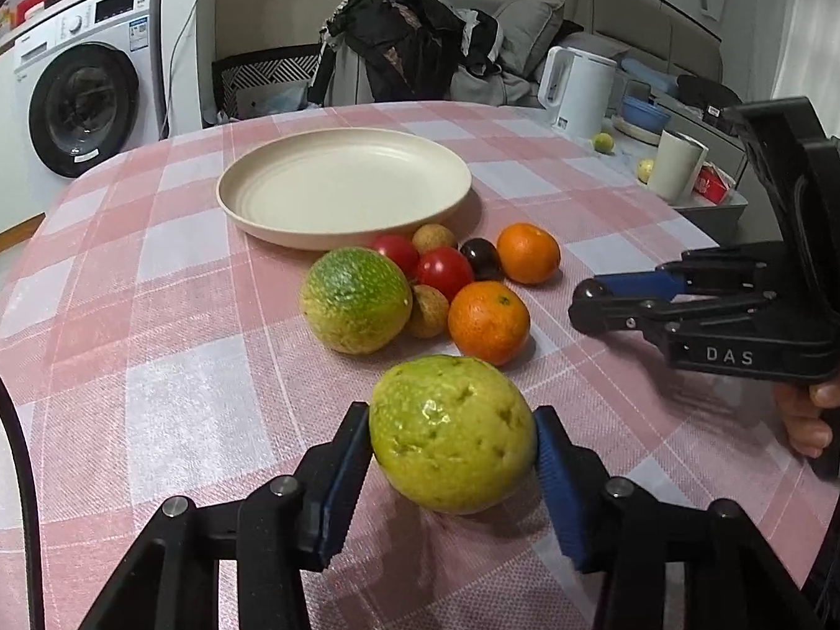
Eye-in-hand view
For a two-finger grasp, how wide is the green fruit at [453, 435]?
1) 8.7 cm 2) 4.7 cm 3) 16.4 cm 4) 2.5 cm
Answer:
2
Estimate the real-world distance between the cream plate at [325, 189] and the white kettle at [577, 82].
1) 17.3 cm 2) 166.8 cm 3) 36.8 cm 4) 78.3 cm
Answer:
4
For my depth test, please say which of the cream plate at [325, 189] and the white kettle is the farther object.
1) the cream plate 2) the white kettle
Answer:
2
